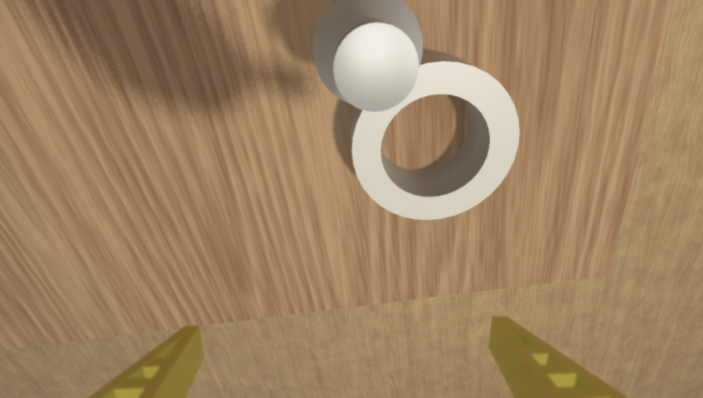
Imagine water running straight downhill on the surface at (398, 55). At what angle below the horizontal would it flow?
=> about 0 degrees
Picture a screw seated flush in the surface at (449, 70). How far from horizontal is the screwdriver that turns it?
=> about 90 degrees
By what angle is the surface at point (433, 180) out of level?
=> about 90 degrees
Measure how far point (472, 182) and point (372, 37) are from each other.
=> about 17.4 cm
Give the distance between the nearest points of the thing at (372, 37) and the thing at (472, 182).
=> about 0.5 cm
